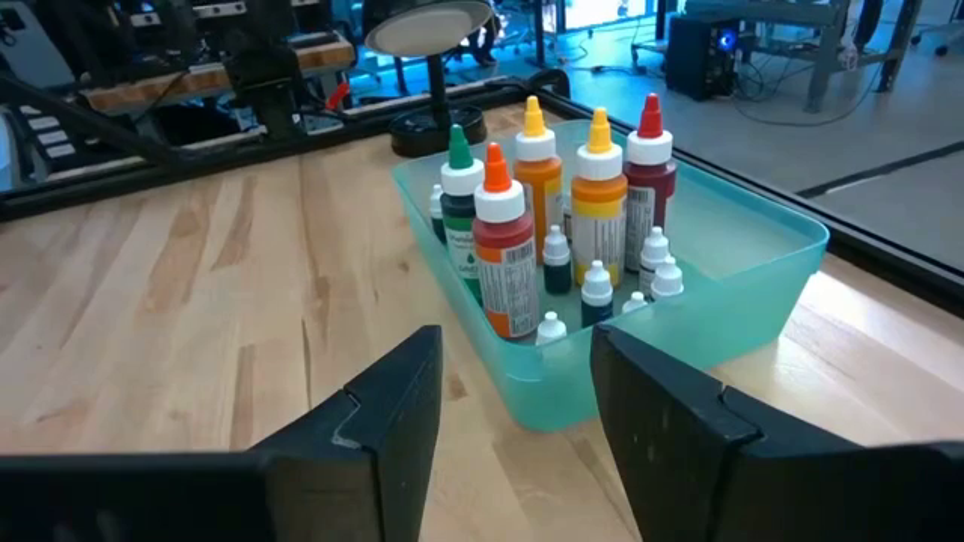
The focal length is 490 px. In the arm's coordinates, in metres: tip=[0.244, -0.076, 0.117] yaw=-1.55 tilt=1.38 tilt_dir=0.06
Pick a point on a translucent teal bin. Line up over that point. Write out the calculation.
Translucent teal bin: pixel (708, 345)
Where the gripper would land: below the picture
Offset right in the picture: about 0.090 m
Offset up in the picture: about 0.114 m
Picture right, in the arm's axes = (cos(yaw), sin(yaw)) = (cos(-1.55), sin(-1.55)) = (0.021, -1.000)
Picture up, in the arm's axes = (-sin(yaw), cos(yaw)) = (1.000, 0.021)
Move = offset right * picture right + offset up * picture up = 0.090 * (0.021, -1.000) + 0.114 * (1.000, 0.021) = (0.116, -0.088) m
Goal = tip + move = (0.244, -0.076) + (0.116, -0.088) = (0.360, -0.164) m
Length of the move = sqrt(0.116^2 + (-0.088)^2) = 0.146 m
Already lined up (within 0.02 m)? 0.146 >= 0.02, so no
